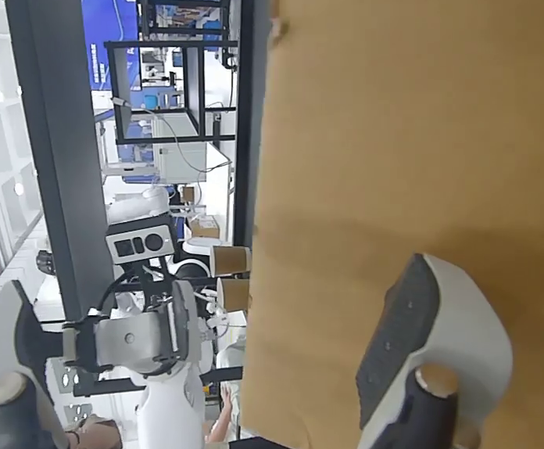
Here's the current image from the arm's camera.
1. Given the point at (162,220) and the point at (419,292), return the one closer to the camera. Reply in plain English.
The point at (419,292) is the nearer one.
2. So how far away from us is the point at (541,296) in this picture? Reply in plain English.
It's roughly 11.0 cm from the lens.
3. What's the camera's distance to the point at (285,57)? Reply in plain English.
The camera is 11.6 cm from the point at (285,57).
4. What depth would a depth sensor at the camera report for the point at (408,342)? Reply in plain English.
That's 8.5 cm.
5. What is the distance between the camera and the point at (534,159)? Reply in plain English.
Depth: 10.0 cm.
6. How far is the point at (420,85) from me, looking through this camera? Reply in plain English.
10.4 cm, roughly.
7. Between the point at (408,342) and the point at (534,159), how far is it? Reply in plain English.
approx 5.7 cm
